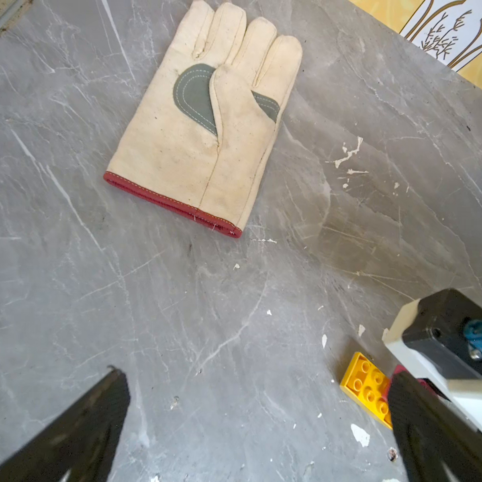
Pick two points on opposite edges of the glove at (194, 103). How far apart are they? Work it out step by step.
True size ~ 13.4 cm
Endpoints: (149, 84), (275, 139)
Size in the image = sqrt((275 - 149)**2 + (139 - 84)**2) = 137 px
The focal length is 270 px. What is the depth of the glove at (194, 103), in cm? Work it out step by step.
Depth = focal length * true size / size in the image = 270 * 13.4 / 137 = 26.4 cm
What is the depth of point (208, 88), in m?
0.278
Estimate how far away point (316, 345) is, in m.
0.254
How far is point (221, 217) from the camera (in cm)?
24.4
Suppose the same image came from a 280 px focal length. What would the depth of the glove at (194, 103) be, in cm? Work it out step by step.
Depth = focal length * true size / size in the image = 280 * 13.4 / 137 = 27.4 cm
